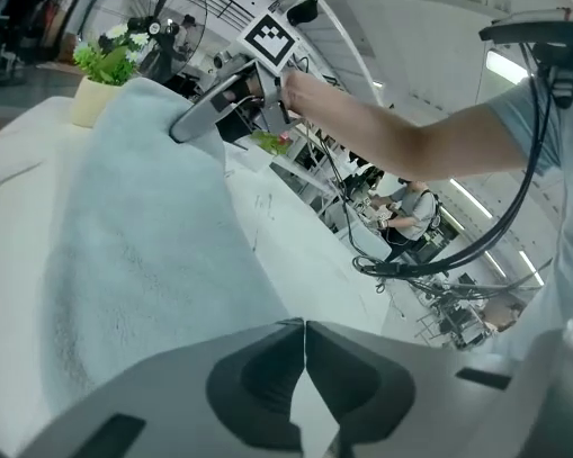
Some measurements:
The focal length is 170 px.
Given the point at 189,151 and the point at 286,204, return the one closer to the camera.
Answer:
point at 189,151
Which is more close to camera, the point at 315,226 or the point at 367,134?
Answer:
point at 367,134
If I'm looking through this camera, how far away is the point at 350,284? (in cm) Digits only.
Answer:
30.9
